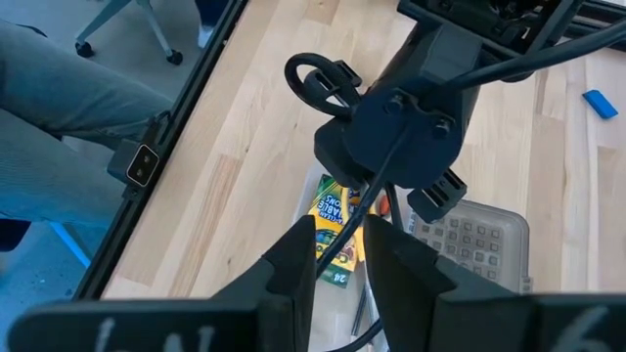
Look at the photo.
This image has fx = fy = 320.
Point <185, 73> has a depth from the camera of 1.306m.
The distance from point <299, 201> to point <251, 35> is 0.277m.
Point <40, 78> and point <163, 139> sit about 0.301m from each other.
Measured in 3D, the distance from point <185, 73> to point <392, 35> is 1.058m.
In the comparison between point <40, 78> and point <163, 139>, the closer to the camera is point <163, 139>.
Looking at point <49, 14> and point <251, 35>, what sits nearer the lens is point <251, 35>.
